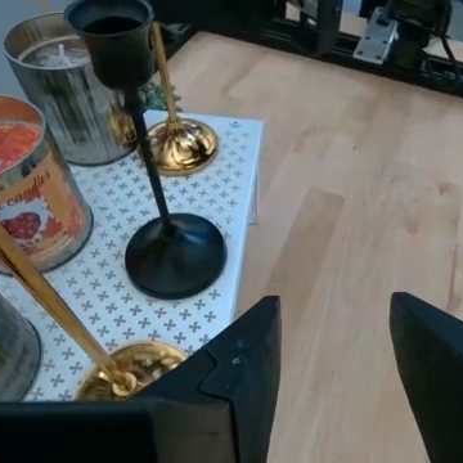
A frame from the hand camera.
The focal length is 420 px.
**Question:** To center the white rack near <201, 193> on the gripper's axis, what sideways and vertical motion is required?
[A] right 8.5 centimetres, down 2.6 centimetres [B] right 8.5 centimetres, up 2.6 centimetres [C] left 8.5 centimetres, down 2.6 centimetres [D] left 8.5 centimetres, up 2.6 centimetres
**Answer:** C

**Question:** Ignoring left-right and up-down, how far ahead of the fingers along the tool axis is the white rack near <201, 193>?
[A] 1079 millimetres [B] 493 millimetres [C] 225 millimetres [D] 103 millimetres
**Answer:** C

